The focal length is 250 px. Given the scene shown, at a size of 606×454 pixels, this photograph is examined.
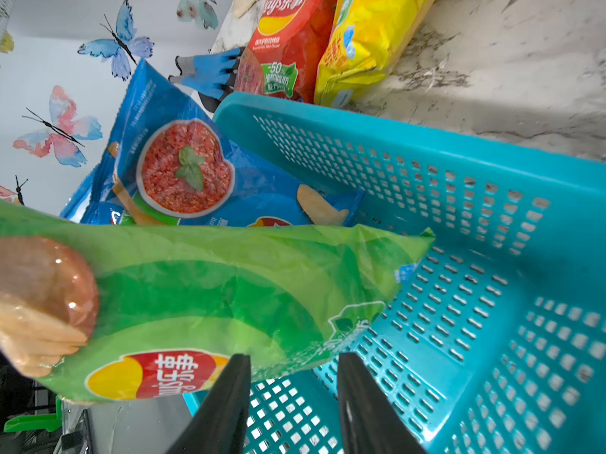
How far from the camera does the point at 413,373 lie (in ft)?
0.727

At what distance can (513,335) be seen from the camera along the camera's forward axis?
0.605ft

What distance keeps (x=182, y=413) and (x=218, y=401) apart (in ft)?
1.304

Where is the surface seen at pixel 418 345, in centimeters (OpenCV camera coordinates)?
(9.7, 9.4, 22.3)

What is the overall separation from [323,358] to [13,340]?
134 millimetres

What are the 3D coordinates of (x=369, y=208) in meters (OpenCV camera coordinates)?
(0.067, -0.018, 0.267)

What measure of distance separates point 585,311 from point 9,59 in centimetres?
78.5

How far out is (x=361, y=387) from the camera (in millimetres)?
69

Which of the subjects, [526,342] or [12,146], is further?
[12,146]

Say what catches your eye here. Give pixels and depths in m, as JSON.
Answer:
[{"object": "teal basket", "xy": [511, 275], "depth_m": 0.199}]

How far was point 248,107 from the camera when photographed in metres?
0.258

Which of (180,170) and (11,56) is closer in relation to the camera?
(180,170)

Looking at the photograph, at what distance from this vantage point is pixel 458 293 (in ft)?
0.707

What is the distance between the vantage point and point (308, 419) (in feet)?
0.782

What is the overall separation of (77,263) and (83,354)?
3.8cm

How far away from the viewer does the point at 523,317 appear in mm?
184

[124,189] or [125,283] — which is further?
[124,189]

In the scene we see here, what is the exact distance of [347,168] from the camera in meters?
0.236
